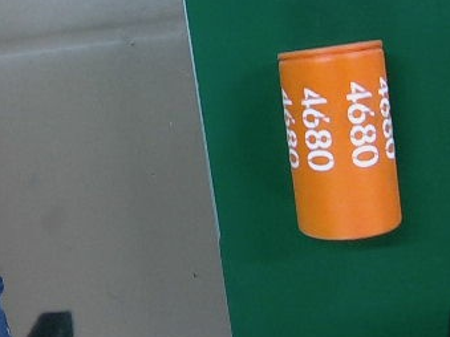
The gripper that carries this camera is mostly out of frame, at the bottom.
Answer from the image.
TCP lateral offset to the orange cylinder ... right: 4.1 cm
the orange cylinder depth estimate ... 25.8 cm
